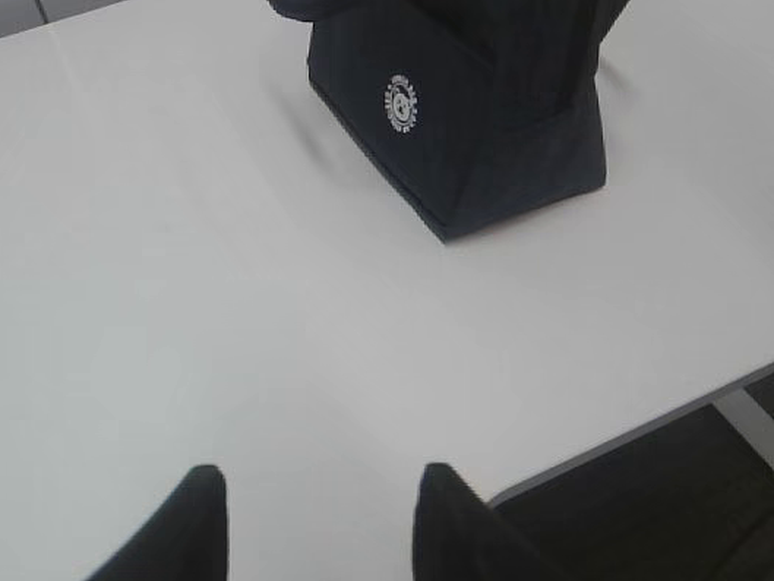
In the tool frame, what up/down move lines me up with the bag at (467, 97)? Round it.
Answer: Move the gripper 5 cm up.
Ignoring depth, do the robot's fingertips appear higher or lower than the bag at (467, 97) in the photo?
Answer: The robot's fingertips are lower in the photo.
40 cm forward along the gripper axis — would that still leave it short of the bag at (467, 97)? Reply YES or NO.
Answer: NO
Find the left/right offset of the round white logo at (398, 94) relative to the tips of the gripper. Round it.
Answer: 5 cm to the right, roughly.
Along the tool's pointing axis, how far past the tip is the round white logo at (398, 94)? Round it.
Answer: 37 cm more.
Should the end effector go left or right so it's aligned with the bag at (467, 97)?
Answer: Right, as far as I can tell.
